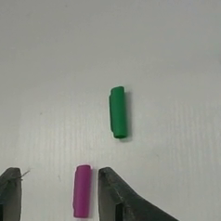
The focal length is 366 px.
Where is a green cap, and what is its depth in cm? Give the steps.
Location: (118, 112)
Opposite edges: (117, 86), (119, 138)
Span in pixels = sqrt((119 - 117)^2 + (138 - 86)^2) = 52 px
Real span ≈ 4.4 cm
Distance = focal length * real span / span in pixels = 366 * 4.4 / 52 = 31.0 cm
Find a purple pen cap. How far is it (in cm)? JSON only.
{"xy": [83, 190], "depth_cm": 28.9}
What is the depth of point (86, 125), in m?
0.314
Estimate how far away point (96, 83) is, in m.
0.321
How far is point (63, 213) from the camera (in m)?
0.300
